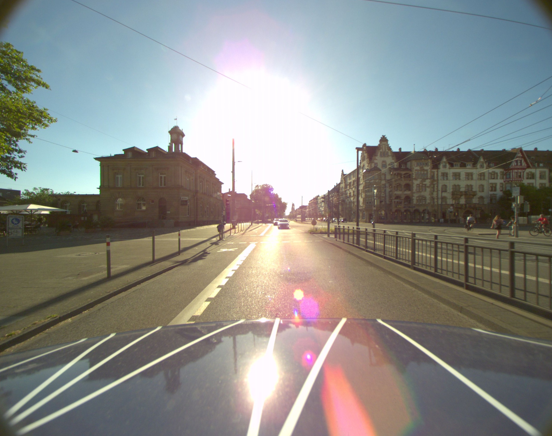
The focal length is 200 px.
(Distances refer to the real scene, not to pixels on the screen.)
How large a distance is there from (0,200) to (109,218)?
70459mm

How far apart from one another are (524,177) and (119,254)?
93.3m

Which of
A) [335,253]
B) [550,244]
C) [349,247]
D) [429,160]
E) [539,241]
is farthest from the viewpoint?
[429,160]

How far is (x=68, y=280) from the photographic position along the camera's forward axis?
205 inches

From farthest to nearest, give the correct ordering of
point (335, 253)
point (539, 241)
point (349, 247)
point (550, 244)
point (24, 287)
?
point (539, 241) → point (550, 244) → point (349, 247) → point (335, 253) → point (24, 287)

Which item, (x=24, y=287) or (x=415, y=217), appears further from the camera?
(x=415, y=217)

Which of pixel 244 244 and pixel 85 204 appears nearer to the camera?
pixel 244 244

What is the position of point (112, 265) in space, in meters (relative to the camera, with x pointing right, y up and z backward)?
(-5.75, -1.69, -6.95)

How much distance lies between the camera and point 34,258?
8202mm

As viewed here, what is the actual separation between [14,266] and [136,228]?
22365 mm

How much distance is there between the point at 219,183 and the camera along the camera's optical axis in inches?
1892

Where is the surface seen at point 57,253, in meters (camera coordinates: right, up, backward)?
(-10.41, -1.70, -9.45)

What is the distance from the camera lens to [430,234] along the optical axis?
19.0 m

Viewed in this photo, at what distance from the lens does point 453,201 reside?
56407 mm

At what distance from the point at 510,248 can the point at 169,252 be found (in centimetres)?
1783

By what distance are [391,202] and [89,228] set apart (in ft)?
211

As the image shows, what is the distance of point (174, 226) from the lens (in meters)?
28.7

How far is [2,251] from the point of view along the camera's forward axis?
994 centimetres

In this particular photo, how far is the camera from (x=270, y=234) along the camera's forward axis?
19.2 meters

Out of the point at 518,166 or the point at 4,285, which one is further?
the point at 518,166

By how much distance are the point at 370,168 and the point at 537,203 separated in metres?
39.5

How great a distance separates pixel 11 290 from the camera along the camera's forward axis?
14.8 ft

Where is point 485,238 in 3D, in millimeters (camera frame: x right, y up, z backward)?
(16255, -1616, -15117)
